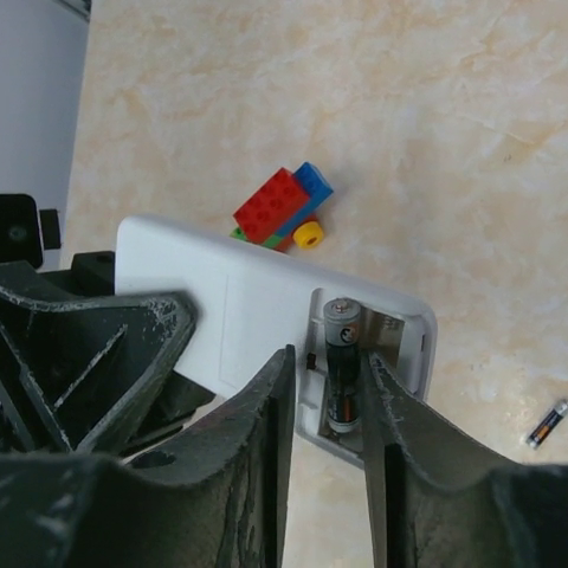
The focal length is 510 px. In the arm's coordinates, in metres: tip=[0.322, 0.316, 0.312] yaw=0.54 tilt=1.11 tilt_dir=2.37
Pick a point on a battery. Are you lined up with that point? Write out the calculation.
Battery: pixel (342, 310)
Going straight down, the gripper lands at: (327, 358)
Error right in the picture ≈ 0.009 m
Error up in the picture ≈ 0.012 m
Picture right, in the arm's axes = (cos(yaw), sin(yaw)) = (cos(0.54), sin(0.54)) = (0.858, 0.514)
Picture up, in the arm's axes = (-sin(yaw), cos(yaw)) = (-0.514, 0.858)
Move = error right × picture right + error up × picture up = 0.009 × (0.858, 0.514) + 0.012 × (-0.514, 0.858) = (0.002, 0.015) m
Goal = tip + move = (0.322, 0.316) + (0.002, 0.015) = (0.324, 0.331) m
Distance to move = √(0.002² + 0.015²) = 0.015 m
Lined up (within 0.02 m)? 0.015 < 0.02, so yes
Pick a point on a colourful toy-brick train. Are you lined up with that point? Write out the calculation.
Colourful toy-brick train: pixel (276, 218)
Going straight down, the gripper lands at: (327, 358)
Error right in the picture ≈ -0.167 m
Error up in the picture ≈ 0.130 m
Picture right, in the arm's axes = (cos(yaw), sin(yaw)) = (cos(0.54), sin(0.54)) = (0.858, 0.514)
Picture up, in the arm's axes = (-sin(yaw), cos(yaw)) = (-0.514, 0.858)
Move = error right × picture right + error up × picture up = -0.167 × (0.858, 0.514) + 0.130 × (-0.514, 0.858) = (-0.210, 0.026) m
Goal = tip + move = (0.322, 0.316) + (-0.210, 0.026) = (0.112, 0.342) m
Distance to move = √((-0.210)² + 0.026²) = 0.212 m
Lined up (within 0.02 m)? 0.212 ≥ 0.02, so no
